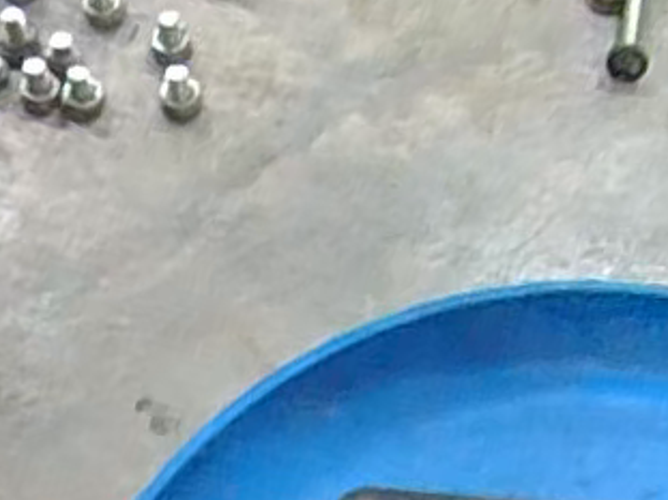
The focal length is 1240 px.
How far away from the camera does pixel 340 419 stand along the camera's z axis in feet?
1.15

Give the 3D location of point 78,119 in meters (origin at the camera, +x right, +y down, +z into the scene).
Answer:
(-0.088, -0.045, 0.429)

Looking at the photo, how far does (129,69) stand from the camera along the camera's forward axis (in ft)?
1.44

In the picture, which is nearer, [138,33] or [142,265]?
[142,265]

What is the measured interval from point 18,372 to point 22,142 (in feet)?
0.29

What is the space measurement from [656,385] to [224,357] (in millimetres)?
129

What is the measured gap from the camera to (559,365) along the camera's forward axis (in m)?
0.36

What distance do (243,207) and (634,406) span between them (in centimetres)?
14.1

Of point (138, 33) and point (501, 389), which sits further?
point (138, 33)

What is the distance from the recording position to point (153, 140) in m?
0.42

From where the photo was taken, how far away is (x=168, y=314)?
0.39 metres

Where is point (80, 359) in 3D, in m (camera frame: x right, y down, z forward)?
(-0.077, 0.034, 0.379)

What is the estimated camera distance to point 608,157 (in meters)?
0.42

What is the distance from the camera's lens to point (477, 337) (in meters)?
0.36

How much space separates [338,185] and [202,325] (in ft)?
0.23

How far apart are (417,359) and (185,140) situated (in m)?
0.12

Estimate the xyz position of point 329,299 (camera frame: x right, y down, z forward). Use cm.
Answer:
(-0.1, 1.6, 39.2)

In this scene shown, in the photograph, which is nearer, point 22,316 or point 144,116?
point 22,316

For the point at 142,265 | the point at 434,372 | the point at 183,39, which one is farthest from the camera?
the point at 183,39

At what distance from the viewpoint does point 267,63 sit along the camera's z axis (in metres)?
0.45

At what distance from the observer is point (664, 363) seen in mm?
358

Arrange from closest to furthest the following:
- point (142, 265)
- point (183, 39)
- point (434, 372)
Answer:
point (434, 372) → point (142, 265) → point (183, 39)

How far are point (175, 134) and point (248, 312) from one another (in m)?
0.08
